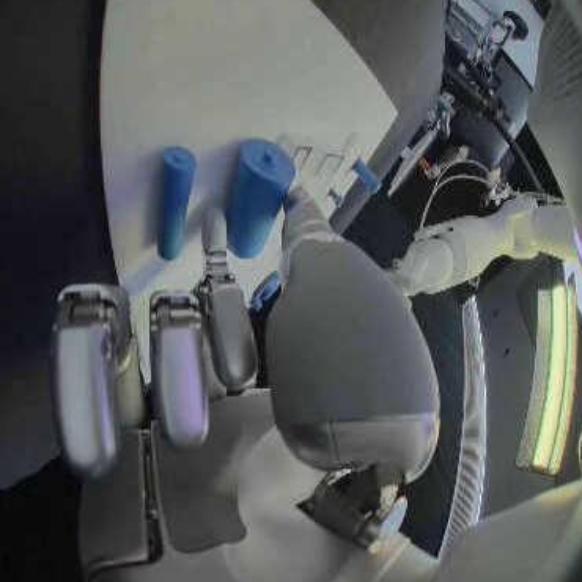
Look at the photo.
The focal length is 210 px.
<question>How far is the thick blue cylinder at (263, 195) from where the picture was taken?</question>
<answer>Around 0.111 meters.</answer>
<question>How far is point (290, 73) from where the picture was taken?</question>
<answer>Around 0.094 meters.</answer>
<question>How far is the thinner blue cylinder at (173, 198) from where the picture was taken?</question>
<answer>Around 0.078 meters.</answer>
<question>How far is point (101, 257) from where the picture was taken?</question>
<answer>Around 0.081 meters.</answer>
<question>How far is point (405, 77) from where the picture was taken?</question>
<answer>Around 0.206 meters.</answer>
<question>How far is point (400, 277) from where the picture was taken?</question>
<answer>Around 0.434 meters.</answer>
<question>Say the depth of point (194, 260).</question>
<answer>Around 0.153 meters.</answer>
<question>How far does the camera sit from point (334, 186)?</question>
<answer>Around 0.268 meters.</answer>
